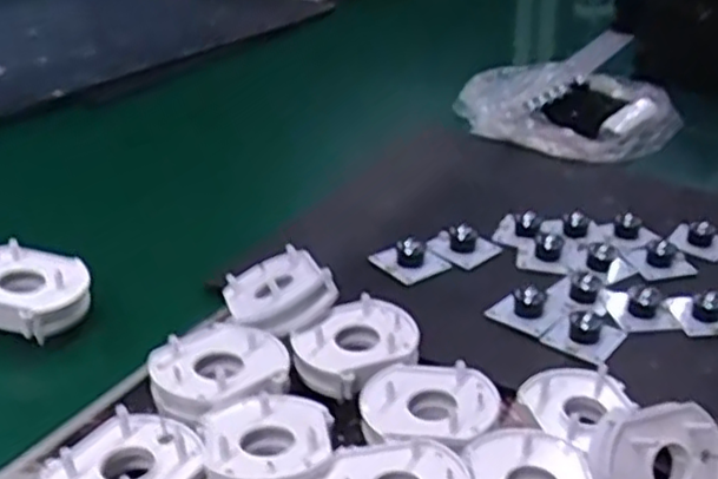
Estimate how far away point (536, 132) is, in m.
0.825
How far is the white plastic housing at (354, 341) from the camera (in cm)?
46.4
